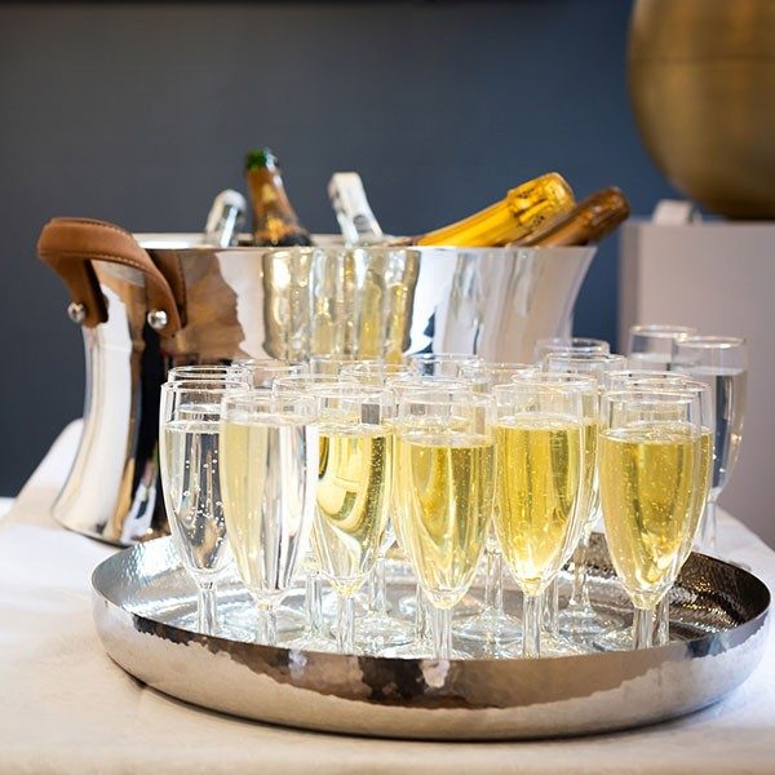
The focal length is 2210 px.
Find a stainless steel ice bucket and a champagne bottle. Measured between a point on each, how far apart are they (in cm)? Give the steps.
Stainless steel ice bucket: pixel (268, 328), depth ≈ 159.1 cm
Champagne bottle: pixel (508, 216), depth ≈ 169.6 cm
Gap in the image plane ≈ 19.9 cm
Depth gap = 169.6 - 159.1 = 10.5 cm
Straight-line distance = √(gap in the image plane² + depth gap²) = √(19.9² + 10.5²) = 22.5 cm
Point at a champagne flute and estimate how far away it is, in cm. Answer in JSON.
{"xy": [494, 561], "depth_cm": 143.5}
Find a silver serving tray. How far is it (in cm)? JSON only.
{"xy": [438, 687], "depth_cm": 119.9}
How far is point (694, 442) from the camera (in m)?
1.27
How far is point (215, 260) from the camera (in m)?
1.56
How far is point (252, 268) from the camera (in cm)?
156.4
